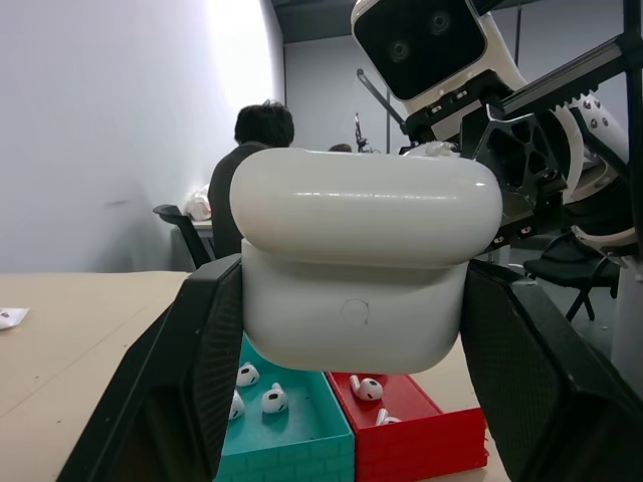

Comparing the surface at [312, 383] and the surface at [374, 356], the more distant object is the surface at [312, 383].
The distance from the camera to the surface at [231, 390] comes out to 8.1 cm.
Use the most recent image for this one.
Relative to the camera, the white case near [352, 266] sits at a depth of 8.4 cm.
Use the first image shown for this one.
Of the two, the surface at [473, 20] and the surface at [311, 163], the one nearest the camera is the surface at [311, 163].
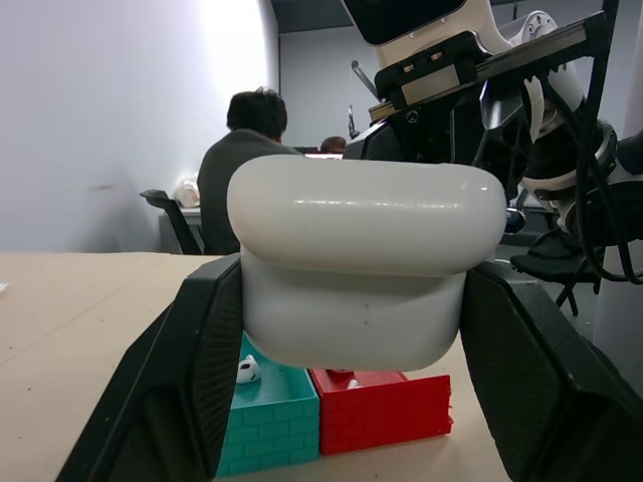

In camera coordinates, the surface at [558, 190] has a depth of 28.3 cm.
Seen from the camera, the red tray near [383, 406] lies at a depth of 22.7 cm.
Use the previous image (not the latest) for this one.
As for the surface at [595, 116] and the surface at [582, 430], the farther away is the surface at [595, 116].
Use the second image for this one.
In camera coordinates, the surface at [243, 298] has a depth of 9.0 cm.
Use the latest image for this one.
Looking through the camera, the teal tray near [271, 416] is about 20.8 cm away.
